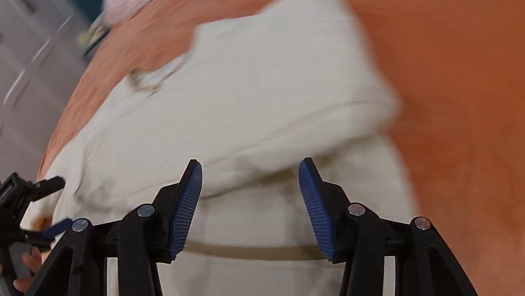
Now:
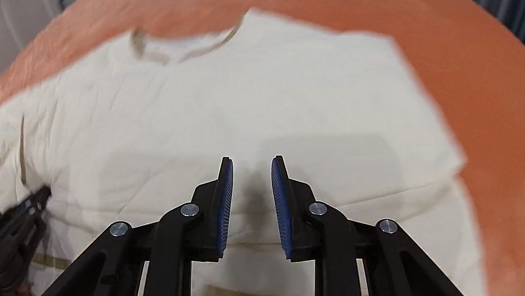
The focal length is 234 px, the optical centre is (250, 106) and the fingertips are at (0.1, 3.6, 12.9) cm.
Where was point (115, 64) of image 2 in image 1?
[120, 104]
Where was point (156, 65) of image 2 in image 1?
[144, 95]
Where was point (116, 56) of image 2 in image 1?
[120, 97]
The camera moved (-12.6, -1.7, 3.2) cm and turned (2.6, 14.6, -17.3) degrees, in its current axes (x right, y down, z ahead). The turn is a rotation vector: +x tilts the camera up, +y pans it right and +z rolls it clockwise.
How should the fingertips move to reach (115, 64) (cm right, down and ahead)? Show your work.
Same point in image 1: (120, 104)
Lens distortion: significant, but it mostly cancels in the depth
With the camera's turn undone = (120, 104) rotated by (-2.6, -14.6, 17.3) degrees = (35, 59)
Disparity in x = 35 - 115 = -80 px
Pixels from centre = 35 - 250 = -215 px
Depth = (focal length · move right - pixels from centre · move ahead) / disparity = (234 · (-12.6) - (-215) · 3.2) / (-80) = (-2948.4 - (-688)) / (-80) = -2260.4 / (-80) = 28.3 cm
Right of the camera ≈ -18.7 cm
Down from the camera ≈ -5.7 cm
Offset = (right, down, depth) - fingertips = (-18.7, -5.7, 28.3) - (0.1, 3.6, 12.9) = (-18.8, -9.3, 15.4) cm
Between the fingers? no
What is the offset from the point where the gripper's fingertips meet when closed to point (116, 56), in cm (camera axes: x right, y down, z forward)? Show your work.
Same point in image 1: (120, 97)
Lens distortion: significant, but it mostly cancels in the depth
With the camera's turn undone = (120, 97) rotated by (-2.6, -14.6, 17.3) degrees = (38, 51)
Disparity in x = 38 - 116 = -78 px
Pixels from centre = 38 - 250 = -212 px
Depth = (focal length · move right - pixels from centre · move ahead) / disparity = (234 · (-12.6) - (-212) · 3.2) / (-78) = (-2948.4 - (-678.4)) / (-78) = -2270 / (-78) = 29.1 cm
Right of the camera ≈ -19.2 cm
Down from the camera ≈ -7.1 cm
Offset = (right, down, depth) - fingertips = (-19.2, -7.1, 29.1) - (0.1, 3.6, 12.9) = (-19.3, -10.7, 16.2) cm
Between the fingers? no
